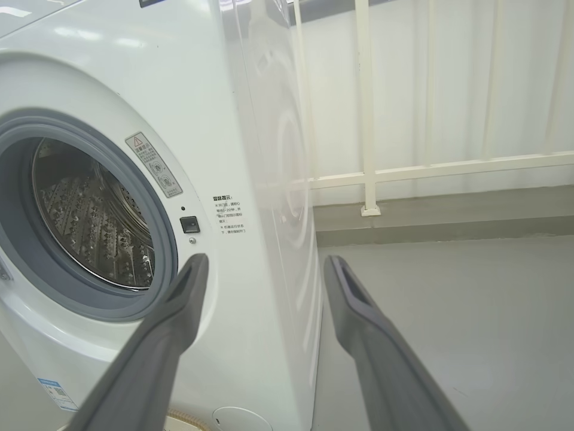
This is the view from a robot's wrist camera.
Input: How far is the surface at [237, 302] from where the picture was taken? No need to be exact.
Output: Approx. 37cm
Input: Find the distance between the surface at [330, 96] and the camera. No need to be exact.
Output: Approx. 102cm
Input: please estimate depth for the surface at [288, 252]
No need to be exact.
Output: Approx. 43cm
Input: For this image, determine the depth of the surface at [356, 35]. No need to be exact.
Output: Approx. 93cm
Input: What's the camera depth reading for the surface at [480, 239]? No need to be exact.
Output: Approx. 107cm
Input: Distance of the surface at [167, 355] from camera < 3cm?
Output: No
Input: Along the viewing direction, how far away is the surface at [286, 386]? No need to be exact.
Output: Approx. 42cm
